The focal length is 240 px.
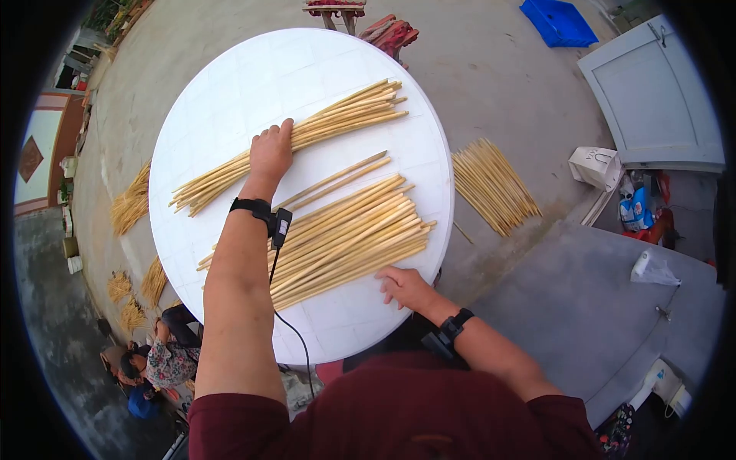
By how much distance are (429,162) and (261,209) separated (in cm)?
32.4

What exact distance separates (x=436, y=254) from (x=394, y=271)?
0.344 ft

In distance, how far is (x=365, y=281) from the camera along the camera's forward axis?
0.50 meters

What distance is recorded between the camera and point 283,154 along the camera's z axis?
1.290 ft

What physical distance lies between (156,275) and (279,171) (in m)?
1.96

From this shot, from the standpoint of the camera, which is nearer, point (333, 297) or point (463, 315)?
point (463, 315)

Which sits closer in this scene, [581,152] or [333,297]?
[333,297]

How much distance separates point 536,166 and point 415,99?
116.1cm

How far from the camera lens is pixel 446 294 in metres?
1.34

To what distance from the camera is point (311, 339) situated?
1.760 ft

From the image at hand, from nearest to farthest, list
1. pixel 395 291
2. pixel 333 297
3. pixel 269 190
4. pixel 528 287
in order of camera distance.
pixel 269 190, pixel 395 291, pixel 333 297, pixel 528 287

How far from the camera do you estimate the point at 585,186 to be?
3.579 ft

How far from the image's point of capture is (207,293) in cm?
23.0

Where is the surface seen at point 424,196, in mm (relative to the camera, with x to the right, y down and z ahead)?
(102, -66, 461)

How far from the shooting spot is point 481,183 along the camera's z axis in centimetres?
114.8

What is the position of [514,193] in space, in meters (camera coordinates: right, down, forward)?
(0.774, -0.203, 1.125)

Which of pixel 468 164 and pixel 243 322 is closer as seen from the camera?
pixel 243 322

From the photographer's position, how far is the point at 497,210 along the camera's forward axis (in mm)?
1166

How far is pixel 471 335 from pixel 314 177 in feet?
1.39

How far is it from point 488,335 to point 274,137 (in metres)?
0.52

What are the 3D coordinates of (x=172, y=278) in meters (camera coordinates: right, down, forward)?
(-0.660, 0.160, 0.550)

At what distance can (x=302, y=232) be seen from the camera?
18.64 inches

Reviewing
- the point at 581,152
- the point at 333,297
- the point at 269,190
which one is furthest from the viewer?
the point at 581,152
